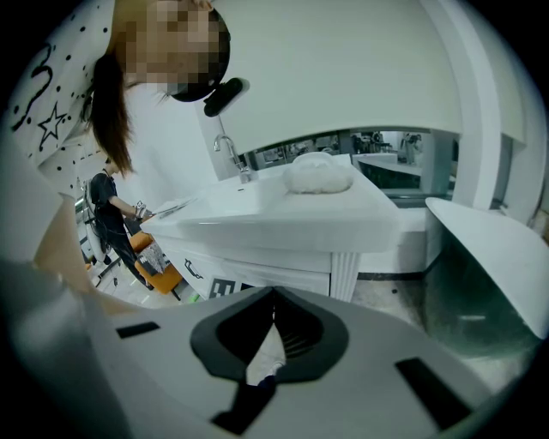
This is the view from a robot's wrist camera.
Tell me the distance from the viewpoint to the black cabinet handle at (x=193, y=267).
1) 265 mm 2) 517 mm
2)
Point (x=369, y=297) and the white sink counter at (x=283, y=214): which one is nearer to the camera?
1) the white sink counter at (x=283, y=214) 2) point (x=369, y=297)
1)
Tell me: the faucet at (x=244, y=174) or point (x=298, y=176), which is nearer the camera?
1) the faucet at (x=244, y=174) 2) point (x=298, y=176)
2)
Distance of point (x=277, y=117) from the lens?
1) 2057 mm 2) 636 mm 3) 1144 mm
2)
